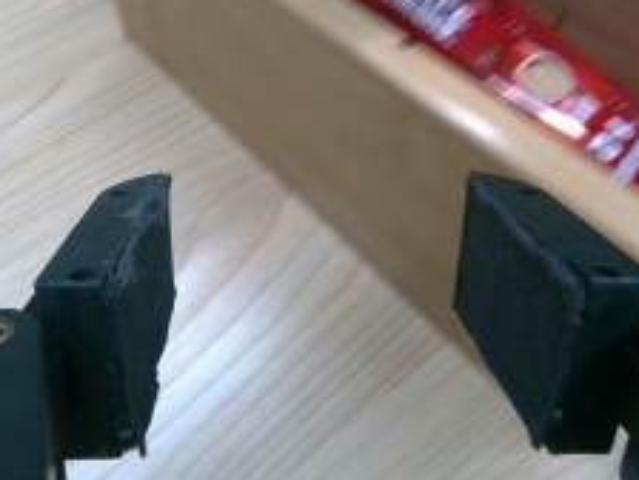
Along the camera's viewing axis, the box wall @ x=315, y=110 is 17.2 centimetres out.
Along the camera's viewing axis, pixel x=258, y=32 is 17.3 centimetres out.
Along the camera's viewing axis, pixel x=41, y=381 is 6.3 centimetres out.
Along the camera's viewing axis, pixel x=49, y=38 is 26.4 centimetres out.
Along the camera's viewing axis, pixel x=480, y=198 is 10.2 centimetres out.
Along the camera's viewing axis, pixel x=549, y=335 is 8.5 centimetres out.
